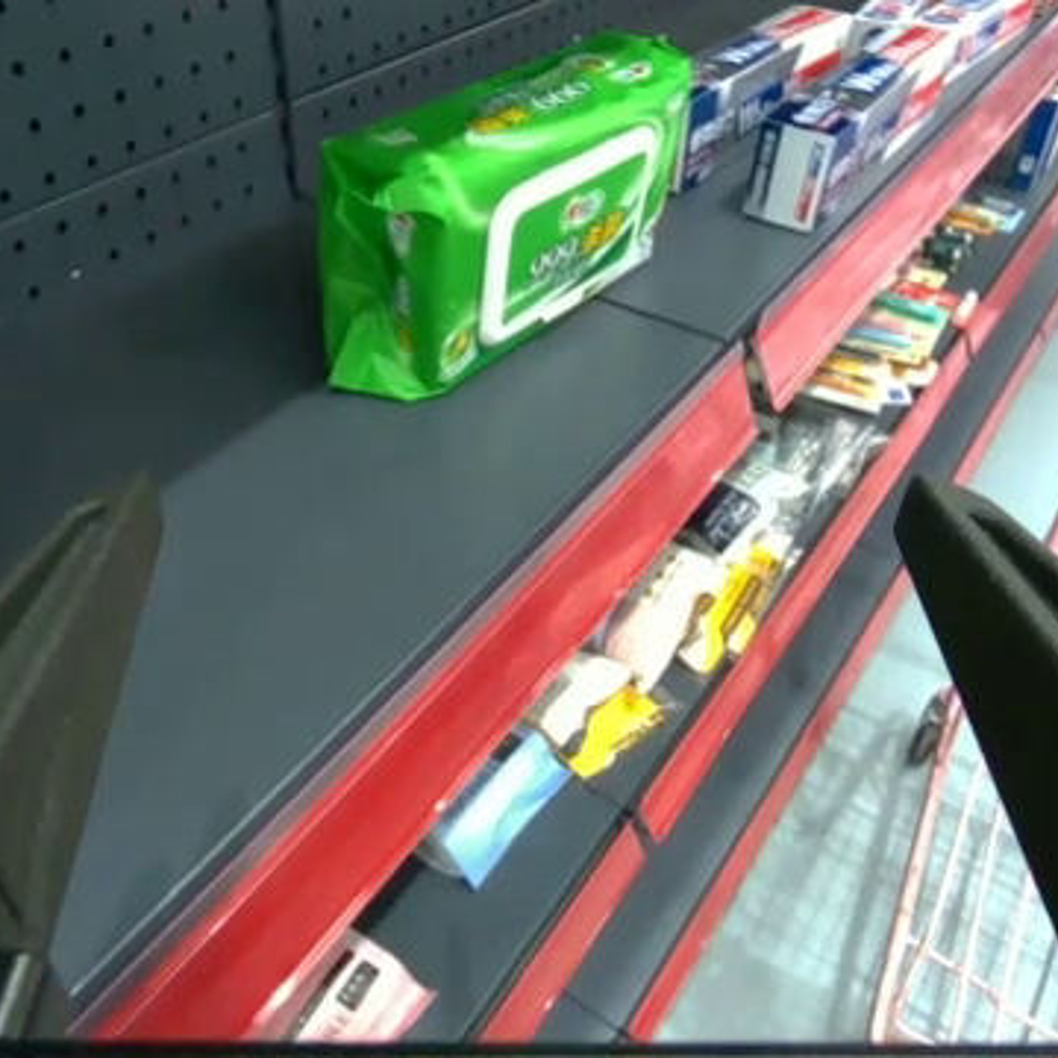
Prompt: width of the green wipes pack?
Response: 10.8 cm

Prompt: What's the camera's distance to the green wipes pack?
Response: 38.5 cm

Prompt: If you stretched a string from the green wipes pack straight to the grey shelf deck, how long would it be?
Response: 16.3 cm

